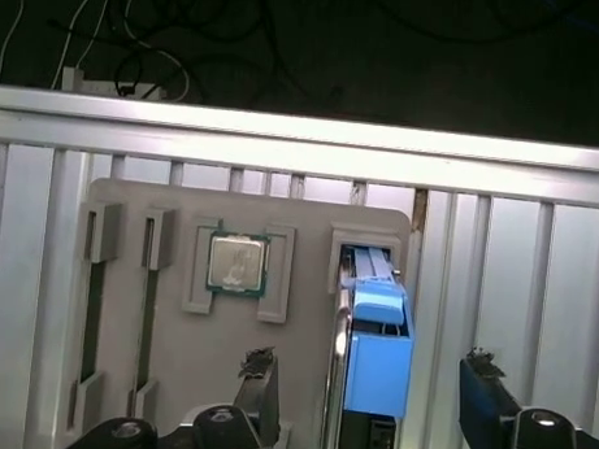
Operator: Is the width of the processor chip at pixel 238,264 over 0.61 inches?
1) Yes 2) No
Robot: 1)
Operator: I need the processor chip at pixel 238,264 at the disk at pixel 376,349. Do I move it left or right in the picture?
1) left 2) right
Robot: 2)
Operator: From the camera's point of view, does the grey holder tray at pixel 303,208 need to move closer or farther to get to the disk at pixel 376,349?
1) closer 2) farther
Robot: 1)
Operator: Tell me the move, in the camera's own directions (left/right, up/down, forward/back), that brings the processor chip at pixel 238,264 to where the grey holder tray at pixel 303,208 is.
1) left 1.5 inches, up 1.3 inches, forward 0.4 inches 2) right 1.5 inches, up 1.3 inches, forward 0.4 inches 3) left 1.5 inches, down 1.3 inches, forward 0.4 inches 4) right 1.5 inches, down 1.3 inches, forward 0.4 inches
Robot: 2)
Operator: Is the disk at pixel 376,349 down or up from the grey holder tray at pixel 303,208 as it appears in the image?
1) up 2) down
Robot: 2)
